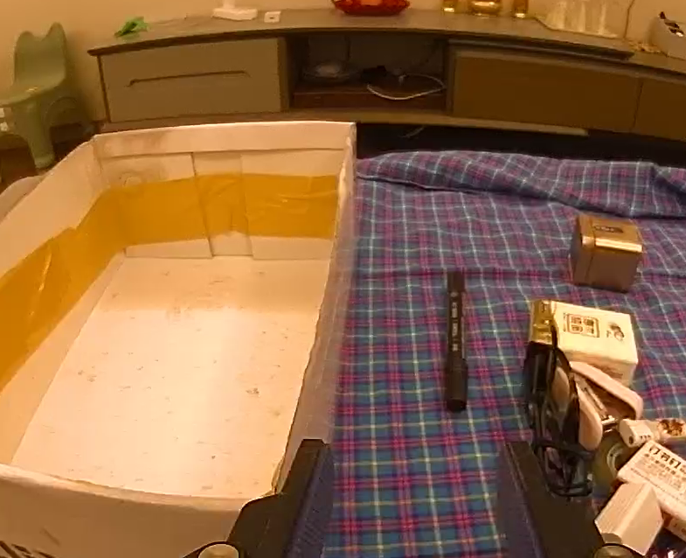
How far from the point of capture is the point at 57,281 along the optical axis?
0.38 meters

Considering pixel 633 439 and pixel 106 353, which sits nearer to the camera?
pixel 633 439

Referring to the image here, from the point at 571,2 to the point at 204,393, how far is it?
1.66m

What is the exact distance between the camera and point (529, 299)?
1.323 ft

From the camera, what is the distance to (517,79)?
1.41m

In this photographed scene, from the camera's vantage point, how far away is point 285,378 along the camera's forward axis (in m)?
0.35

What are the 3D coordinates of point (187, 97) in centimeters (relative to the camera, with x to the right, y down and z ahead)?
(-49.6, -56.7, 158.2)

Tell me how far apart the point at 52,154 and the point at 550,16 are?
1.78 m

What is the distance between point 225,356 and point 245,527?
0.948 feet

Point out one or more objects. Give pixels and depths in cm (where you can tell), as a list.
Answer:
- plaid cloth (417, 524): 26.1 cm
- white box (110, 480)

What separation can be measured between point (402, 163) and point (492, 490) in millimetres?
370

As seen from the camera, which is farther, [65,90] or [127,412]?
[65,90]

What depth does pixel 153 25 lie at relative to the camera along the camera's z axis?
1657 millimetres

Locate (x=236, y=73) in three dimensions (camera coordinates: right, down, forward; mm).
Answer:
(-331, -615, 1525)

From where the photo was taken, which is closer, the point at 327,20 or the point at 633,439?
the point at 633,439

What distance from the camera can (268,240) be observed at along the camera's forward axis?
44.8 centimetres

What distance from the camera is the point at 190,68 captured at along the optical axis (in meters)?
1.52

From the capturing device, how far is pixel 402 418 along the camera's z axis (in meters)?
0.32
